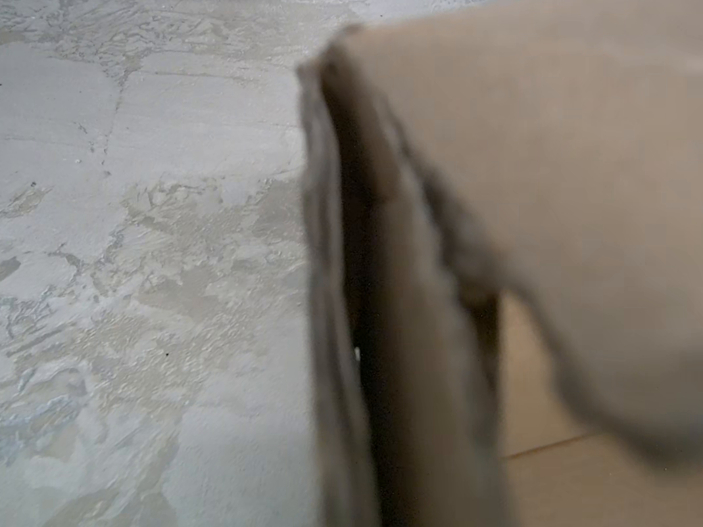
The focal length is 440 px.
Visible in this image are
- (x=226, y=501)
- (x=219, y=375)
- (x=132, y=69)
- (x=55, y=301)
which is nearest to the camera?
(x=226, y=501)

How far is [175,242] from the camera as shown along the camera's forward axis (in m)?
0.225

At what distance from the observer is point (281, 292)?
0.208m

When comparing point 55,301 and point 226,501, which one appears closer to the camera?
point 226,501

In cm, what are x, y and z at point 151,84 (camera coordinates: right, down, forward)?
(-13.1, -11.0, 29.8)

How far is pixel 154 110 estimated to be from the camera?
0.283 meters

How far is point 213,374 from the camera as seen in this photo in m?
0.187

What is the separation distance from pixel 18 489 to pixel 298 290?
0.124 m

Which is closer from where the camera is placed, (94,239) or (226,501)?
(226,501)

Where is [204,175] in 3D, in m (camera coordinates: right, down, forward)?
(-0.081, -0.046, 0.250)

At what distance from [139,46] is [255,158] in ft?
0.477

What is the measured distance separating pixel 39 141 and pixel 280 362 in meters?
0.201

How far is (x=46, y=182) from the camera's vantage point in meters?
0.248

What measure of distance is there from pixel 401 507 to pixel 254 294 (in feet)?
0.530

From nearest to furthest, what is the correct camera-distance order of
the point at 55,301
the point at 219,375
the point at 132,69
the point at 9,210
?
the point at 219,375 → the point at 55,301 → the point at 9,210 → the point at 132,69

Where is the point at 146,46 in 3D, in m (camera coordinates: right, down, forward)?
(-0.146, -0.145, 0.323)

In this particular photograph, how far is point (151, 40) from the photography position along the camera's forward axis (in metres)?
0.328

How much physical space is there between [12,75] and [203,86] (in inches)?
5.02

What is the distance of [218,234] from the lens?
0.746ft

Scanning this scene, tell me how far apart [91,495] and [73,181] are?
160 millimetres

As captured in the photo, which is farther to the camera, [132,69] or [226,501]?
[132,69]

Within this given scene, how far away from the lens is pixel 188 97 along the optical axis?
29.0 cm

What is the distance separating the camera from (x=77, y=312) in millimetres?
204
